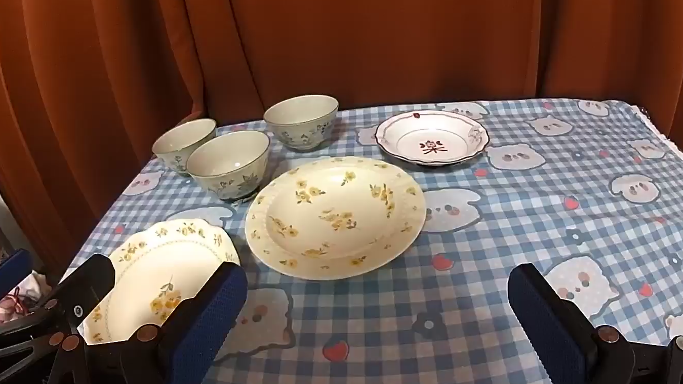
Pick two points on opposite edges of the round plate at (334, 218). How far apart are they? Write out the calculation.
Real size: about 19.9 cm
Edge pixels: (247, 240), (423, 196)
Apparent size = sqrt((423 - 247)^2 + (240 - 196)^2) = 181 px
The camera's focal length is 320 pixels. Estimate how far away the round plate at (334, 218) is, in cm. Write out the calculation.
Depth = focal length * real size / apparent size = 320 * 19.9 / 181 = 35.2 cm
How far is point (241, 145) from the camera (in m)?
0.437
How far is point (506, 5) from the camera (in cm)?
51.0
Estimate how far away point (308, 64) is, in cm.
58.1
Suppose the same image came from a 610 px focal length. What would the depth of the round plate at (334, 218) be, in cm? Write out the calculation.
Depth = focal length * real size / apparent size = 610 * 19.9 / 181 = 67.1 cm
